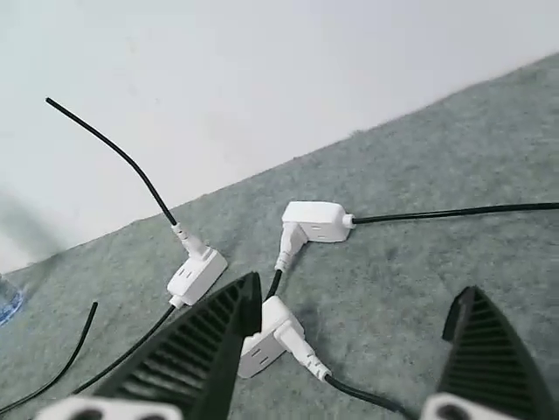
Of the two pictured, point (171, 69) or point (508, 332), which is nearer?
point (508, 332)

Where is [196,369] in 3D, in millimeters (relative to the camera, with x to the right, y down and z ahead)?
(-20, 35, 88)

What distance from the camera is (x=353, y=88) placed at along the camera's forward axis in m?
0.391

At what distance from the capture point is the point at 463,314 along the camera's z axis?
0.340ft

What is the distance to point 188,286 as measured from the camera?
325mm

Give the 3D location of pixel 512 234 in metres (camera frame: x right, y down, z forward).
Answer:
(0.132, 0.013, 0.232)

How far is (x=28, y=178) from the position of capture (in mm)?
480

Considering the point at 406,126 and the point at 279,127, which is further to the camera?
the point at 279,127

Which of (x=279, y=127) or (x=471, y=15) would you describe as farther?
(x=279, y=127)

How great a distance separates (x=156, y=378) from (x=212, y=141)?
1.232 feet

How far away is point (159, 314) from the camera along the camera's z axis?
1.127 feet

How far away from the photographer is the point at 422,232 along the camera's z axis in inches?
10.44

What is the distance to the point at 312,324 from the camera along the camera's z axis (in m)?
0.254

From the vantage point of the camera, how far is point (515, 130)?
0.293 metres

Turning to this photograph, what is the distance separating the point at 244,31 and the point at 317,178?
15.0 centimetres

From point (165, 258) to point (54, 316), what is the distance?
14.5 cm

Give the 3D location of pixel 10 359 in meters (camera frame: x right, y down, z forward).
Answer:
(-0.291, 0.155, 0.412)

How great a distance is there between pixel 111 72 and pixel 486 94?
1.160 ft

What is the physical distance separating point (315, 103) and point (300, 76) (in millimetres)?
32

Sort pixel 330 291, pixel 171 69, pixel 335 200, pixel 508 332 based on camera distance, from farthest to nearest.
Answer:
1. pixel 171 69
2. pixel 335 200
3. pixel 330 291
4. pixel 508 332

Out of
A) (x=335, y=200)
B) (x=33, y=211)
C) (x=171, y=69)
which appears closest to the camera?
(x=335, y=200)

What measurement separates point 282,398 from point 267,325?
0.041 m

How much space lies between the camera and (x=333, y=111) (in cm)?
40.7
